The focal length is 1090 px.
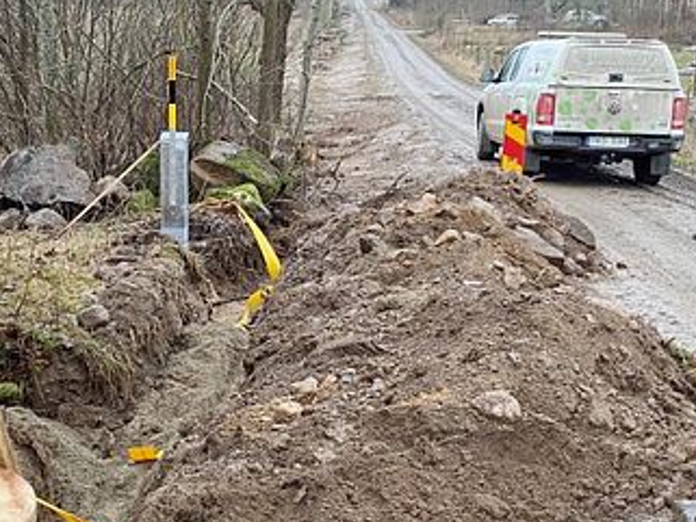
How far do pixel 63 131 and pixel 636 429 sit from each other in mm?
8642

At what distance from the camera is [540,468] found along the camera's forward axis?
4732mm

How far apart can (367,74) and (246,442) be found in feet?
118

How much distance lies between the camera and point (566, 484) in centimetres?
469

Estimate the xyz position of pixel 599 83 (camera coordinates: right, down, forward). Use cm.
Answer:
(312, -223, 1394)

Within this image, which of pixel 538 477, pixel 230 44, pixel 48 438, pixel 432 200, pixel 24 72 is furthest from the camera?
pixel 230 44

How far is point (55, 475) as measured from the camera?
5.40 metres

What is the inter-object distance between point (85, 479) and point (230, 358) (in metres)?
2.36

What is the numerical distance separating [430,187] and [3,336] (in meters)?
5.70

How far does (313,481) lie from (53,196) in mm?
6665

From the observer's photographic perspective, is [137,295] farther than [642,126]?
No

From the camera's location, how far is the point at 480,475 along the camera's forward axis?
4606 millimetres

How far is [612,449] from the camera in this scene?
4.95 meters

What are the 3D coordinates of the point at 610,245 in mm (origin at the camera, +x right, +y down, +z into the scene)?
(2428, -146, 10452)

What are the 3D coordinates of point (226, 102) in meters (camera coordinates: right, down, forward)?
(-1.61, -2.10, 14.34)

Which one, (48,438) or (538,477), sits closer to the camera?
(538,477)

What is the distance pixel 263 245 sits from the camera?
10.6 m

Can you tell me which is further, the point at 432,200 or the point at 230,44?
the point at 230,44

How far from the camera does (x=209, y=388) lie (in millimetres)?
7337

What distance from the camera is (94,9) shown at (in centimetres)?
1314

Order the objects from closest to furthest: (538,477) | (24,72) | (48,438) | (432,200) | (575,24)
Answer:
1. (538,477)
2. (48,438)
3. (432,200)
4. (24,72)
5. (575,24)

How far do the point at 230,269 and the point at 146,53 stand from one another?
4018 mm

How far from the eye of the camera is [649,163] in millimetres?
14646
